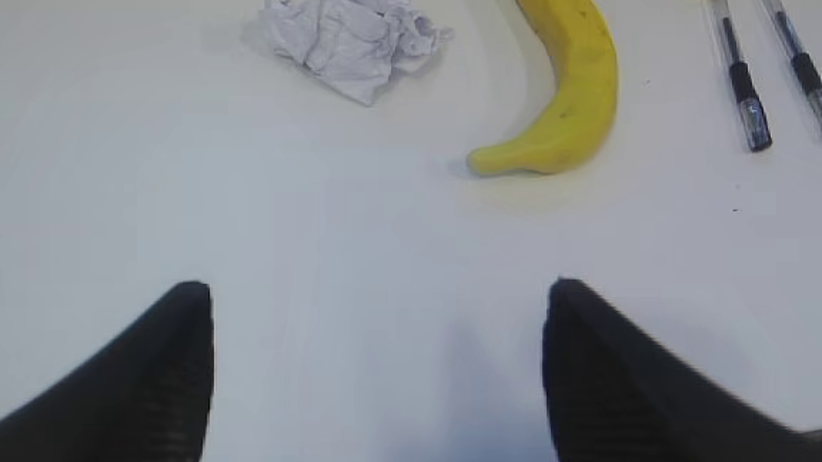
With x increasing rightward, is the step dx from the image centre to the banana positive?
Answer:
Yes.
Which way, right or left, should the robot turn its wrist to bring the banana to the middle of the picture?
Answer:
Right.
